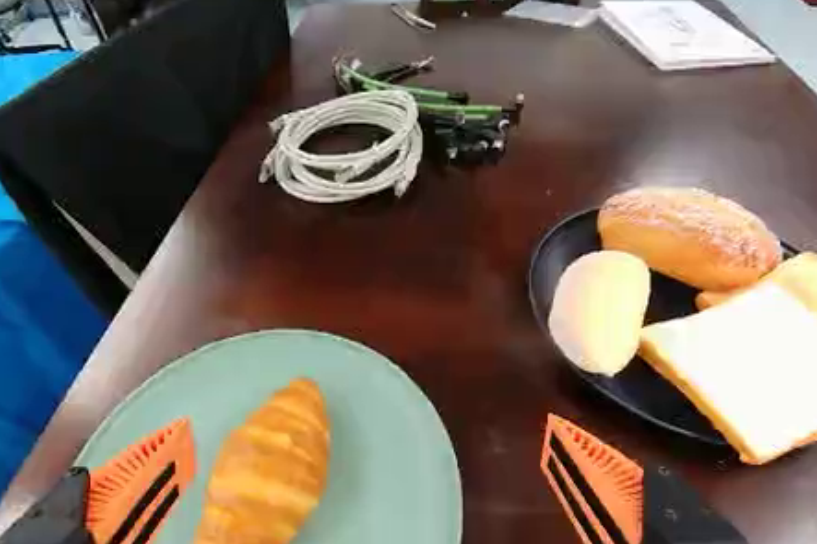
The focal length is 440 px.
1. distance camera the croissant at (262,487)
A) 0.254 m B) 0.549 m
A
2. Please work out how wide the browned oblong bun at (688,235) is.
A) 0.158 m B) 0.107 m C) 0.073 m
C
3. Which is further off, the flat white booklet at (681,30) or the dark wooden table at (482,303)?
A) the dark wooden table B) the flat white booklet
B
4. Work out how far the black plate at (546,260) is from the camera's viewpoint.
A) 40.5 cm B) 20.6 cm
A
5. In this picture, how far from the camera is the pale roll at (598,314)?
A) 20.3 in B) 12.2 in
B
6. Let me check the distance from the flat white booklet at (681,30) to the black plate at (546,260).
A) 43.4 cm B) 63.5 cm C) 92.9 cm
B
